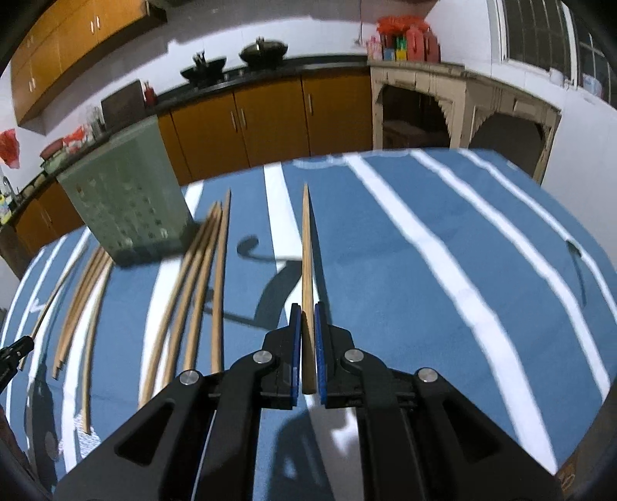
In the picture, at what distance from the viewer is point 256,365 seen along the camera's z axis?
75 mm

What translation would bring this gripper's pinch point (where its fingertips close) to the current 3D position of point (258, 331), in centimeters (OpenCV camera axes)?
(-3.8, 2.5, 4.1)

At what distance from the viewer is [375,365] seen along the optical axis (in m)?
0.074

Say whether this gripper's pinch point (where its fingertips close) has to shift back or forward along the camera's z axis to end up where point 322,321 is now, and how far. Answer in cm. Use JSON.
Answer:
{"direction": "back", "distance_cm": 2.2}

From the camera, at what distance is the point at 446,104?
0.604 m

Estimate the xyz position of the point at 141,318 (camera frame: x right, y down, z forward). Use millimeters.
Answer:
(-161, 67, 182)

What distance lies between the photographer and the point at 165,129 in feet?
3.528

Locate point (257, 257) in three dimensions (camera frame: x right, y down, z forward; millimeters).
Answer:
(-49, 7, 228)

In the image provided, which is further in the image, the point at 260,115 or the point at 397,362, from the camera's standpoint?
the point at 260,115

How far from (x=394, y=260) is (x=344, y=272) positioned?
0.159 ft

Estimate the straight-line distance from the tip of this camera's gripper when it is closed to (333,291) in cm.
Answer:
6.4

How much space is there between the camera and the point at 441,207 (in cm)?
26.0

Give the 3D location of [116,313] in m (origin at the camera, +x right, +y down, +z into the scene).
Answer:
(-0.206, 0.068, 0.186)

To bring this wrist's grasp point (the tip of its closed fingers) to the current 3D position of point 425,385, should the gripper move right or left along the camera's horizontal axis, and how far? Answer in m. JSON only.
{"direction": "right", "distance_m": 0.037}

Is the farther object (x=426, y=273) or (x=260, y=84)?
(x=260, y=84)

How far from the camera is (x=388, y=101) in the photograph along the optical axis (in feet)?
3.802

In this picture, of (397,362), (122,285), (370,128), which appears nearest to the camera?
(397,362)

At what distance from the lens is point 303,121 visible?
1253 mm

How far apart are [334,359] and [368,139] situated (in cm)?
156.9

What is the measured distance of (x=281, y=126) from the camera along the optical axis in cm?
125.0

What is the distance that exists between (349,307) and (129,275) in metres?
0.252

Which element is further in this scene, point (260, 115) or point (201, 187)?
point (260, 115)

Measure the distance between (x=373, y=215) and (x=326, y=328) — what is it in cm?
18.7

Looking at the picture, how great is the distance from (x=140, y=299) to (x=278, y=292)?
152 millimetres

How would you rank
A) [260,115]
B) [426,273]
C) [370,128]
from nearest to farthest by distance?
[426,273]
[260,115]
[370,128]

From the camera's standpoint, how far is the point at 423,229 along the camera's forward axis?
0.767 ft

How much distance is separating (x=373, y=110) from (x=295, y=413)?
147.1 cm
